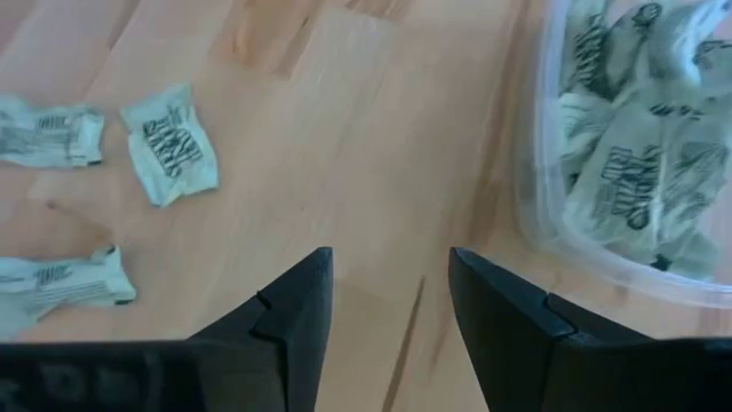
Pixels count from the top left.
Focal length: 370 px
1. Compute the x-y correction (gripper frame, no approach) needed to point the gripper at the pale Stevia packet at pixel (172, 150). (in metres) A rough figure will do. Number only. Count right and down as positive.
-0.09, -0.02
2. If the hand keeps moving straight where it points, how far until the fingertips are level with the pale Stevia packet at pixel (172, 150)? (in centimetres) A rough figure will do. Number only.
6
